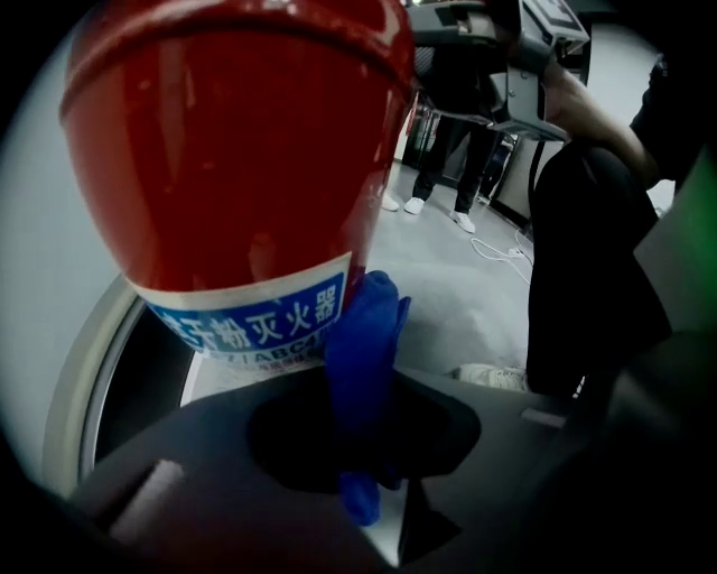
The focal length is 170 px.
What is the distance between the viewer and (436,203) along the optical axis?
1411mm

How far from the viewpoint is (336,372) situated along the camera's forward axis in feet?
0.261

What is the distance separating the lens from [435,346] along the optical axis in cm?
38.9

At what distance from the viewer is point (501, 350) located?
39.7 centimetres

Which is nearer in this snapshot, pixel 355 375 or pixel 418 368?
pixel 355 375

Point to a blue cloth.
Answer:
(370, 325)

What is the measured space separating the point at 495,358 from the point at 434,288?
0.287 metres

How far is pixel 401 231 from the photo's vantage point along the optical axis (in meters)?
0.815

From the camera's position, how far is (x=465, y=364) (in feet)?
1.074

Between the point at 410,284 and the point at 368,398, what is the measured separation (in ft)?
1.623

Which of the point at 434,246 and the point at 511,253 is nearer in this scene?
the point at 434,246

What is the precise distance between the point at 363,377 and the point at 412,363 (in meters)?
0.326

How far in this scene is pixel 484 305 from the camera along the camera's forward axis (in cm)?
52.4

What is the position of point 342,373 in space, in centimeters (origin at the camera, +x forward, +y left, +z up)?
(7.9, 0.9, -4.5)

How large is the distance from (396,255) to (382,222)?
0.294m

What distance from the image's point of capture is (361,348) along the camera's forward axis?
84mm

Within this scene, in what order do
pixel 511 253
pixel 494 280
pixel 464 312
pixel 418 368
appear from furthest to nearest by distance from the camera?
1. pixel 511 253
2. pixel 494 280
3. pixel 464 312
4. pixel 418 368

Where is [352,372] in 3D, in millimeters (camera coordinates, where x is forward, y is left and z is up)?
(80, 3, -45)
